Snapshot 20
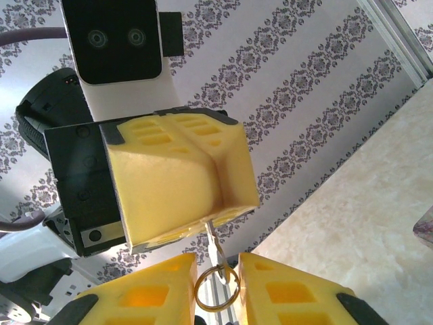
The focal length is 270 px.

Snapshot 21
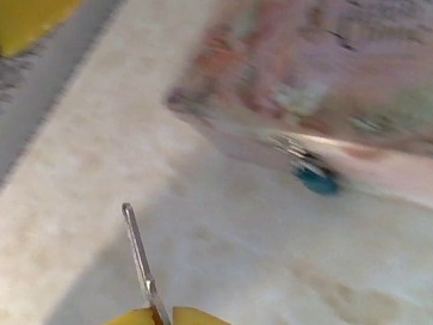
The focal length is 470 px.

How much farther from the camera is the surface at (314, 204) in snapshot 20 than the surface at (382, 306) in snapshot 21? 326 mm
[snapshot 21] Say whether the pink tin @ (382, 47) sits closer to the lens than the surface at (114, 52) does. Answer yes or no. yes
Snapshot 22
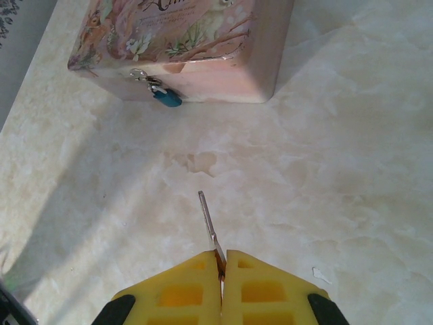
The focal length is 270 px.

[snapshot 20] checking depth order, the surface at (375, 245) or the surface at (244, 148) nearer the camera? the surface at (244, 148)
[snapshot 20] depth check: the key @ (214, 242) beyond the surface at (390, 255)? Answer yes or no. no
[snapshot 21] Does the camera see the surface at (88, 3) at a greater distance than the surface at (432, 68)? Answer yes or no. yes
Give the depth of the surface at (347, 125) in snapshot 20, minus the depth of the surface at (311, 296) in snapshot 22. 645 mm
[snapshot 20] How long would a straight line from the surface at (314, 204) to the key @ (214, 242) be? 590 mm
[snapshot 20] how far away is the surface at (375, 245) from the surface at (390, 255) 32 mm
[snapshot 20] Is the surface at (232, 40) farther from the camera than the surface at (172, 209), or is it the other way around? the surface at (232, 40)
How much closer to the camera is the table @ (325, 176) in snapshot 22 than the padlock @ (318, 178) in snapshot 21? 88 mm
